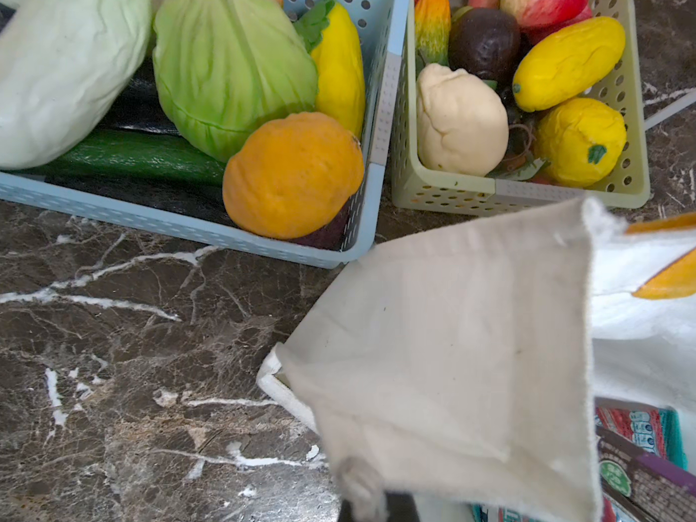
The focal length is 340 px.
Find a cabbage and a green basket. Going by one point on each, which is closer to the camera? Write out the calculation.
Cabbage: at (234, 67), depth ≈ 18.3 cm
Green basket: at (460, 187), depth ≈ 24.0 cm
Depths: 18.3 < 24.0
Closer: cabbage
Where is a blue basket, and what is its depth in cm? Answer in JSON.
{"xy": [8, 185], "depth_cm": 17.8}
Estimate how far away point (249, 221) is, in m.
0.197
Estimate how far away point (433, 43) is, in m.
0.288
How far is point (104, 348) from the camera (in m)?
0.251
